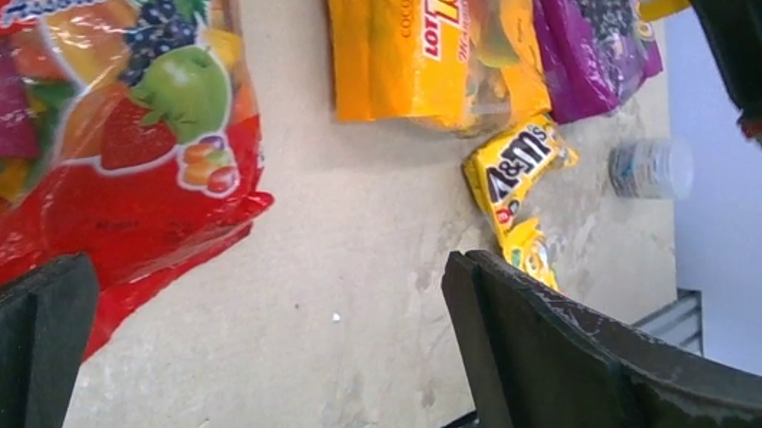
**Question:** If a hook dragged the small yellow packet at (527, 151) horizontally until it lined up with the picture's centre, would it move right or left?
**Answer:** left

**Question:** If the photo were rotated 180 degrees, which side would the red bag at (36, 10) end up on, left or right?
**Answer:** right

